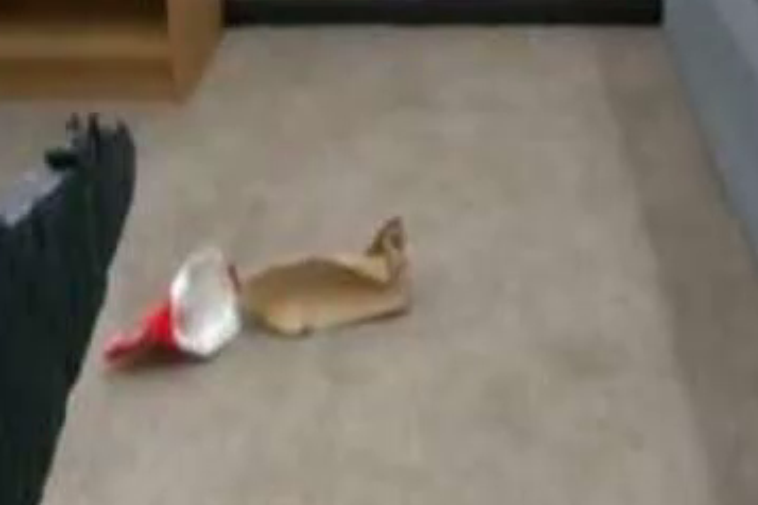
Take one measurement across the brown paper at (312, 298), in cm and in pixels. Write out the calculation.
Actual size ≈ 17.3 cm
Edges: (254, 321), (407, 262)
Size in pixels = √((407 − 254)² + (321 − 262)²) = 164 px
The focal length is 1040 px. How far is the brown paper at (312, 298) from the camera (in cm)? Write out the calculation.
Depth = focal length × actual size ÷ size in pixels = 1040 × 17.3 ÷ 164 = 109.7 cm
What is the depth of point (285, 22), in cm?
193.0
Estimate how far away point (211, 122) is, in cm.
158.3
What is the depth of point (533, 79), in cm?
171.9
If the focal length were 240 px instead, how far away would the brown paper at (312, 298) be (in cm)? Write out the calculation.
Depth = focal length × actual size ÷ size in pixels = 240 × 17.3 ÷ 164 = 25.3 cm
